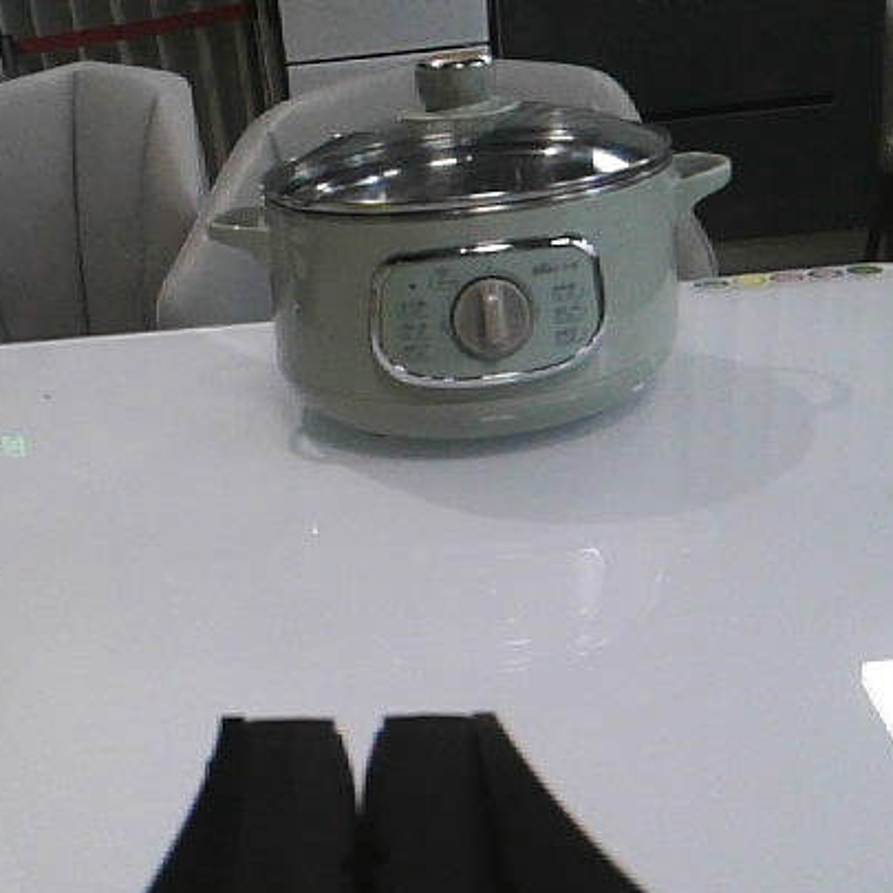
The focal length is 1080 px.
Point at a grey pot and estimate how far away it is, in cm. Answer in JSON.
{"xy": [472, 276], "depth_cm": 54.2}
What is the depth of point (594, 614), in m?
0.449
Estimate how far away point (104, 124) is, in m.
1.465
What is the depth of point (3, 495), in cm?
63.1
